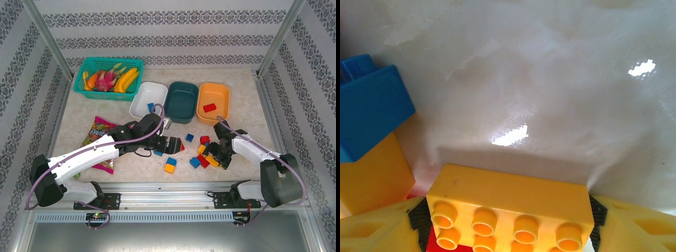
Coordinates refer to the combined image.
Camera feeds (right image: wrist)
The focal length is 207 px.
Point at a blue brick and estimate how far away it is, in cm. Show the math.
Pixel: (371, 110)
Opposite edges: (354, 80), (380, 141)
Apparent span = sqrt((380 - 354)^2 + (141 - 80)^2) = 66 px
Physical span ≈ 2.0 cm
Distance from the camera = focal length * physical span / apparent span = 207 * 2.0 / 66 = 6.3 cm
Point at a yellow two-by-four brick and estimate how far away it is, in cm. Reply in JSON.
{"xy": [509, 202], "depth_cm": 7.8}
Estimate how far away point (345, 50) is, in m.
0.075
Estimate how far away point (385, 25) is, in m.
0.068
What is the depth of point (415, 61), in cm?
7.2
